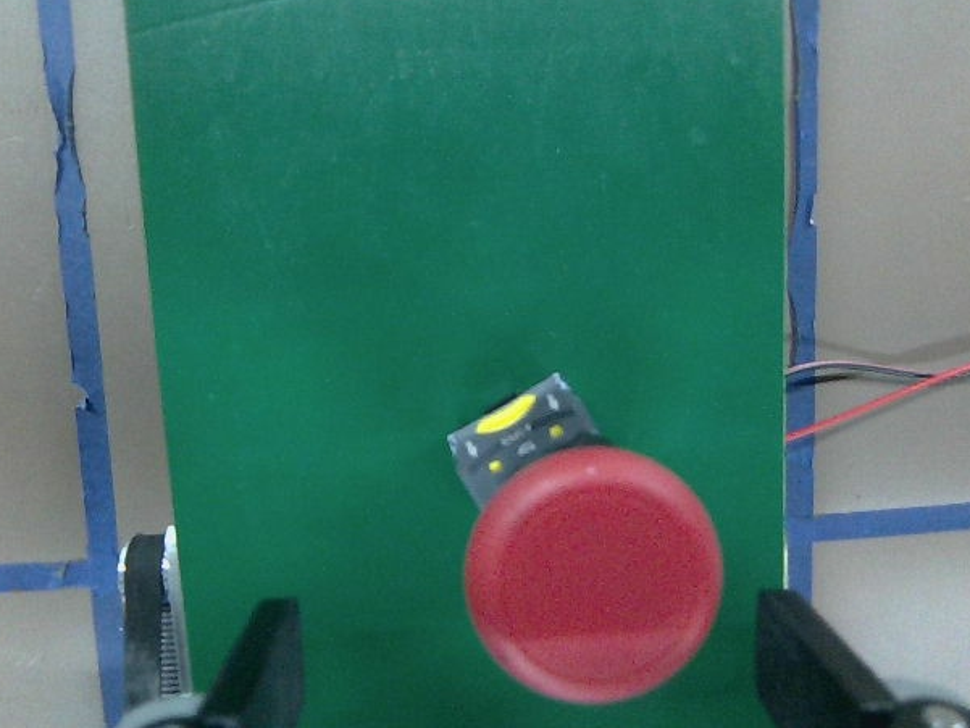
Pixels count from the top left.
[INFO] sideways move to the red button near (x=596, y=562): 1.4 cm to the right.
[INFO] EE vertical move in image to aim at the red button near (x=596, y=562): Up.
